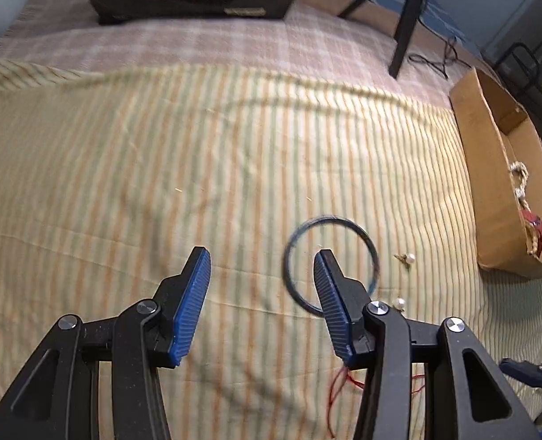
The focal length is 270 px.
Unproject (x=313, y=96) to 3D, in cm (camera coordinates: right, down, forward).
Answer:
(3.9, -10.8, 22.2)

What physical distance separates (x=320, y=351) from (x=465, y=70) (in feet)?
1.740

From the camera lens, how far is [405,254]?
19.4 cm

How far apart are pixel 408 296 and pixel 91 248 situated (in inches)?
8.75

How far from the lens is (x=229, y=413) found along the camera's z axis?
13.5 centimetres

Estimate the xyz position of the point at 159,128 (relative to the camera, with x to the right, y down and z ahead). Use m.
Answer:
(-0.081, -0.065, 0.178)

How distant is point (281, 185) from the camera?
0.621 ft

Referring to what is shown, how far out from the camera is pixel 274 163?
193 mm

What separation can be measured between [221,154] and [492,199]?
0.256 meters

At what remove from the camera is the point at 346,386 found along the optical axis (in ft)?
0.511

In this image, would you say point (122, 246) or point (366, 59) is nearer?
point (122, 246)

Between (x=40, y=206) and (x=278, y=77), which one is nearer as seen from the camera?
(x=40, y=206)

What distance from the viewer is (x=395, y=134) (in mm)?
233

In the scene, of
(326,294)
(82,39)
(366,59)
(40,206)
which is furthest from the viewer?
(366,59)

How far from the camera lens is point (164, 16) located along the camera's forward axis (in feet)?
0.712

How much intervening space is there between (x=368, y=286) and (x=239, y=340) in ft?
0.309

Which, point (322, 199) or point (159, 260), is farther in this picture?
point (322, 199)

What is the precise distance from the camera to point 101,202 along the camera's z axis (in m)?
0.152

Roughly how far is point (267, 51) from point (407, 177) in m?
0.182

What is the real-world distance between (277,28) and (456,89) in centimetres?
24.8

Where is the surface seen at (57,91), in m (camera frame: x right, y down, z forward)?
(-0.184, -0.104, 0.161)

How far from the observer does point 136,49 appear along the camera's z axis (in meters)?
0.198

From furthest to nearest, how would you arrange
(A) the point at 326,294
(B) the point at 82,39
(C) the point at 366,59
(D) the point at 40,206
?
(C) the point at 366,59, (B) the point at 82,39, (D) the point at 40,206, (A) the point at 326,294
